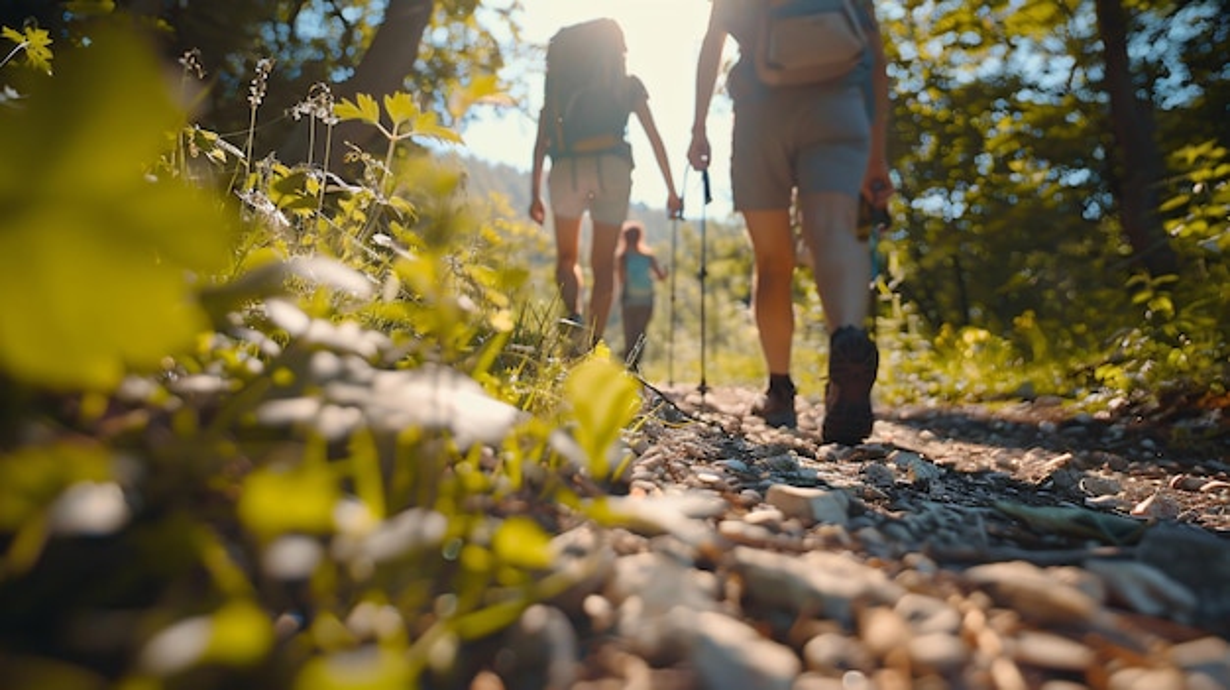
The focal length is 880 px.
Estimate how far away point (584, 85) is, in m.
3.894
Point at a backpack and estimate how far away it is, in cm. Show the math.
Position in the image: (586, 89)
Edges: (580, 154), (590, 20)
Apparent size = √((590 − 580)² + (154 − 20)²) = 134 px
True size ≈ 59.5 cm
Distance = focal length × true size ÷ apparent size = 880 × 59.5 ÷ 134 = 390.7 cm
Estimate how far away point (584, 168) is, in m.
3.871
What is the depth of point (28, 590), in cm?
109.2
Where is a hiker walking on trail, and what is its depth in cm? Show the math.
Position in the image: (592, 160)
Edges: (592, 22), (592, 341)
Apparent size = 341 − 22 = 319 px
True size ≈ 140.7 cm
Distance = focal length × true size ÷ apparent size = 880 × 140.7 ÷ 319 = 388.1 cm
